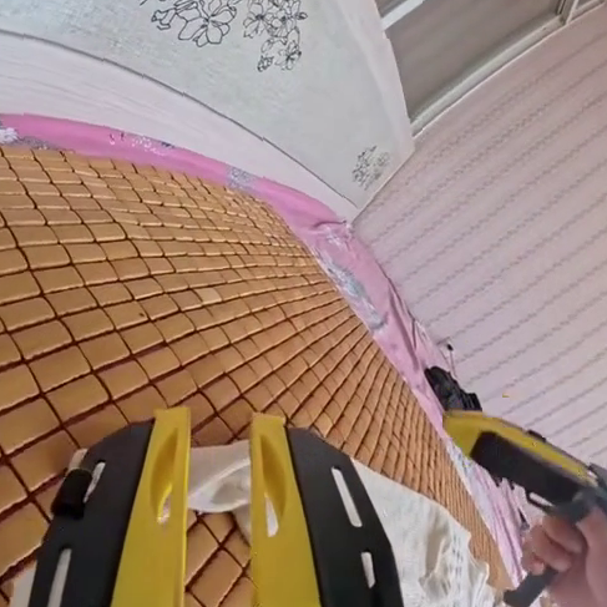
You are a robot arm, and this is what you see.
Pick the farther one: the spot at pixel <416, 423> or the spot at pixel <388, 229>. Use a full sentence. Between the spot at pixel <388, 229> and the spot at pixel <416, 423>, the one that lies farther from the camera is the spot at pixel <388, 229>.
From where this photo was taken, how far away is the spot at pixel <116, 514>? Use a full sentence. From where the picture was taken, the spot at pixel <116, 514> is about 6.2 cm away.
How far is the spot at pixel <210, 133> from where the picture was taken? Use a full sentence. From where the picture was taken, the spot at pixel <210, 133> is about 78.6 cm away.
